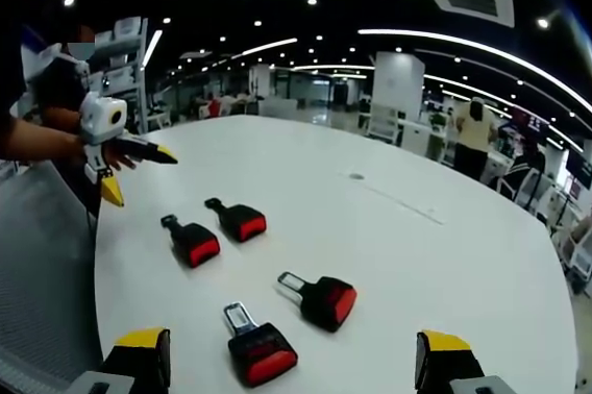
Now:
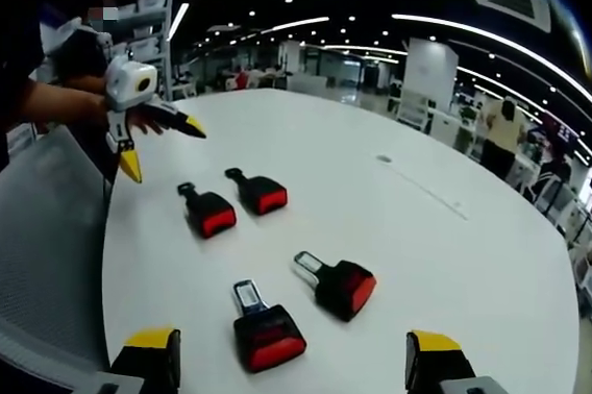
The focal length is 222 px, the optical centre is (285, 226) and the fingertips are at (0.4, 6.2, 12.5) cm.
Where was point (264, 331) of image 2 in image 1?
[257, 347]
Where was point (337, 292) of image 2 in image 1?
[320, 306]
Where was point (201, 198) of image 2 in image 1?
[185, 229]
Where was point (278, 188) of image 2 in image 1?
[257, 215]
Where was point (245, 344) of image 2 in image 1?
[240, 361]
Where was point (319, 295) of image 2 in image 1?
[304, 311]
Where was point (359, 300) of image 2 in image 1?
[342, 312]
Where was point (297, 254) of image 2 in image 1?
[280, 275]
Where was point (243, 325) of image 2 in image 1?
[236, 344]
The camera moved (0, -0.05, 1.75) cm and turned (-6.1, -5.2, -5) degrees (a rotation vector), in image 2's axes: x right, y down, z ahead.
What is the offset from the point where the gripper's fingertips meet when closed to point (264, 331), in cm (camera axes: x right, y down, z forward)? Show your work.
Match in image 1: (257, 347)
Lens distortion: too large to triangulate
Depth ≈ 16.5 cm
Right of the camera ≈ -1.7 cm
Down from the camera ≈ 8.5 cm
Offset = (right, down, depth) − fingertips = (-1.7, 8.5, 16.5) − (0.4, 6.2, 12.5) = (-2.1, 2.3, 4.0) cm
If I closed now, would that point be between the fingertips? no
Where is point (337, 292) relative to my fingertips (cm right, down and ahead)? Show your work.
Match in image 1: (320, 306)
Lens distortion: small
With the camera's turn undone = (320, 306) rotated by (6.1, 5.2, 5) degrees = (333, 285)
Parallax in y = 285 − 292 = -7 px, too small to triangulate
Depth ≈ 19.5 cm
Right of the camera ≈ 4.8 cm
Down from the camera ≈ 6.1 cm
Offset = (right, down, depth) − fingertips = (4.8, 6.1, 19.5) − (0.4, 6.2, 12.5) = (4.4, -0.1, 7.0) cm
If I closed now, would that point be between the fingertips? no
